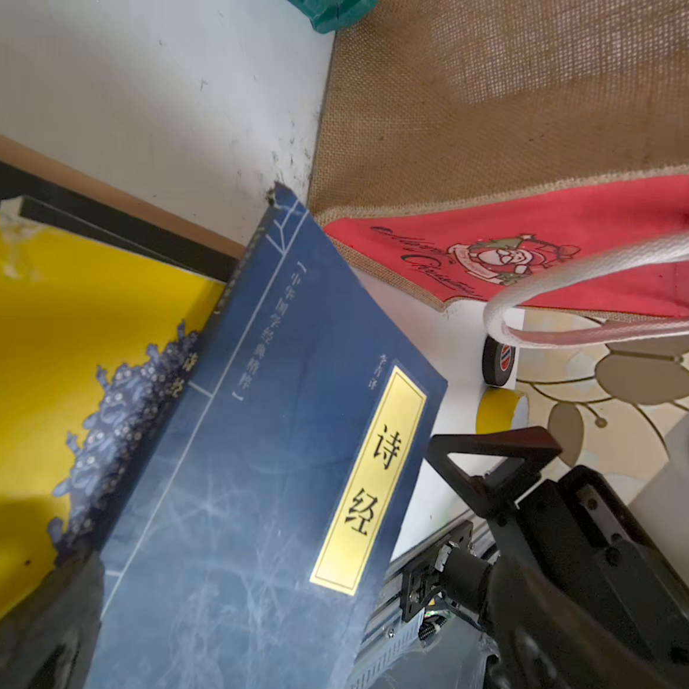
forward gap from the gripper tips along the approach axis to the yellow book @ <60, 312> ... 2.2 cm
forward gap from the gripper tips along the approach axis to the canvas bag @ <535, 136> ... 18.1 cm
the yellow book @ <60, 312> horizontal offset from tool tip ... left: 5.4 cm
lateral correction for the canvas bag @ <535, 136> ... right
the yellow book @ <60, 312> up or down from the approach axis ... up
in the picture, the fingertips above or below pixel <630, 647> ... above
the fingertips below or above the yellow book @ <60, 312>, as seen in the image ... below
